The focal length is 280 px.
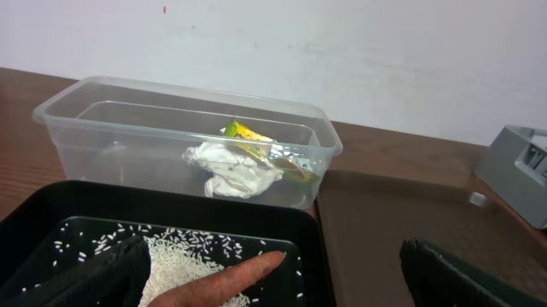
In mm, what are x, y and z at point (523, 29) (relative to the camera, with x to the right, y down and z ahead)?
(476, -240, 530)

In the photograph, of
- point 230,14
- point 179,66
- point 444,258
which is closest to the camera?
point 444,258

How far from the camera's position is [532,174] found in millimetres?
424

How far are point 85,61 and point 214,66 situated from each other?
258mm

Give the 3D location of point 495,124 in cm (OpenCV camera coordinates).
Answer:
(50.5, -6.7, 63.3)

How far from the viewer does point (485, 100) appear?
1.970 ft

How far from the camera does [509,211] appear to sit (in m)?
0.433

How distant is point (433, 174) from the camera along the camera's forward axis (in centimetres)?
49.3

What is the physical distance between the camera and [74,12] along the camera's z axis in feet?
1.659

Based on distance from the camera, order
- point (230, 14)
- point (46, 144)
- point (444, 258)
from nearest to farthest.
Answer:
point (444, 258) < point (46, 144) < point (230, 14)

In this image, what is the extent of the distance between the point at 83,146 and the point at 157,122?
12.1 cm

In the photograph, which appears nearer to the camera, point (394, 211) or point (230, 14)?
point (394, 211)

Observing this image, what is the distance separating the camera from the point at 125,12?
507 millimetres

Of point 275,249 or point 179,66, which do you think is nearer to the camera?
point 275,249

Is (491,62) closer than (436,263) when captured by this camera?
No

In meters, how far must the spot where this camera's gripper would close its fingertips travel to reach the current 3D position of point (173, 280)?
0.189

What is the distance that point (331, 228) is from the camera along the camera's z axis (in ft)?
1.107

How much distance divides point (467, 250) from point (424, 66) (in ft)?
1.235

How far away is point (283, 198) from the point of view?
1.136 feet

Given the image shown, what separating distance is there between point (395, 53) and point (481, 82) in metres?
0.206

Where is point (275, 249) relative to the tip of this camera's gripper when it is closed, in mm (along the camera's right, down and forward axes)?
(1, 67, 197)

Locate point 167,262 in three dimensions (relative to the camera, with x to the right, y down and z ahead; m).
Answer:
(-0.101, 0.101, 0.256)

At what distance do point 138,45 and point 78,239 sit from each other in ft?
1.342

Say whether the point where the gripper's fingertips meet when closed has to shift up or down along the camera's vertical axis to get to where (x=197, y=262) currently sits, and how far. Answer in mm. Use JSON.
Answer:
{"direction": "down", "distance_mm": 70}

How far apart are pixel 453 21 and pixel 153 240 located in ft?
2.035

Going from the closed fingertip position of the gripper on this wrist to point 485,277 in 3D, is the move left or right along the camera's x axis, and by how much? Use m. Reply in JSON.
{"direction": "right", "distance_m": 0.051}

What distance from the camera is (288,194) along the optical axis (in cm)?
34.5
